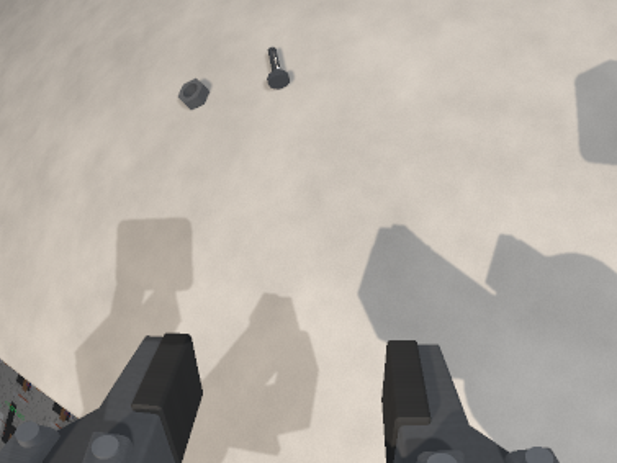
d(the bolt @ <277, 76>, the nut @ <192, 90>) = 6 centimetres
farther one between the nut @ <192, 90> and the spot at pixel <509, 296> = the nut @ <192, 90>
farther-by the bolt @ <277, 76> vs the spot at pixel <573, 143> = 6 centimetres
